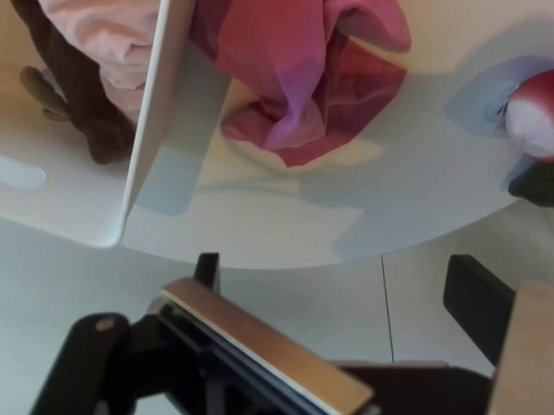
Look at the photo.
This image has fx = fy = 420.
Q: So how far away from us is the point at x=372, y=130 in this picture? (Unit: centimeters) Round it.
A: 45 centimetres
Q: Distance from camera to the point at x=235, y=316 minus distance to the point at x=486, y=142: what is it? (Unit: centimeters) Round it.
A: -34 centimetres
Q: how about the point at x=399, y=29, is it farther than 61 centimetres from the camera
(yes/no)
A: No
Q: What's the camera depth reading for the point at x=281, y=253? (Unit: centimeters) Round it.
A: 58 centimetres
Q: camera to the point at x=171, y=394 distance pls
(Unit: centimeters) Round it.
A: 11 centimetres
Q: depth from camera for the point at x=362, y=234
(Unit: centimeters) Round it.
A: 55 centimetres
